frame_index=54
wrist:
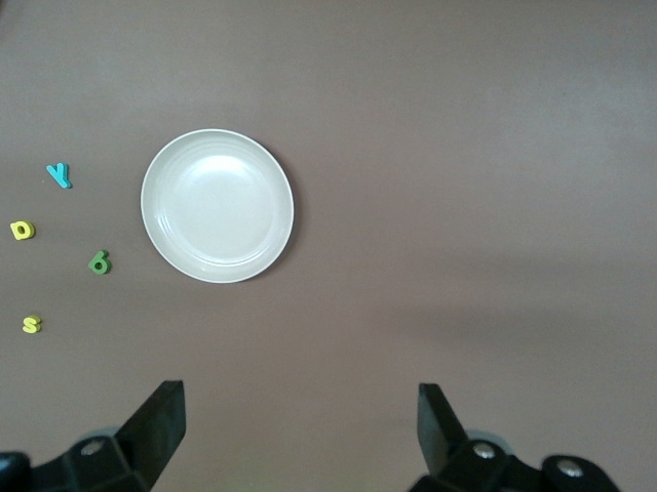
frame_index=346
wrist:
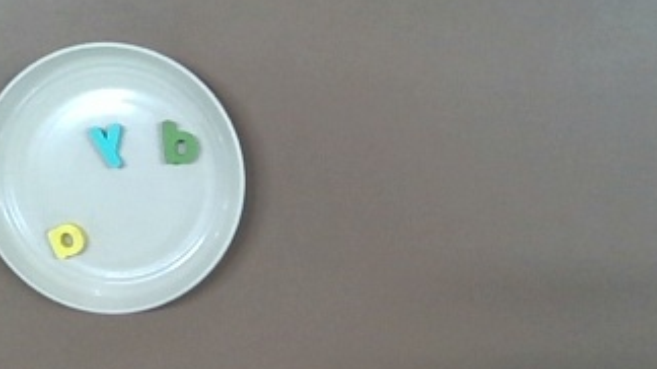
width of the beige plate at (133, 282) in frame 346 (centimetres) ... 20
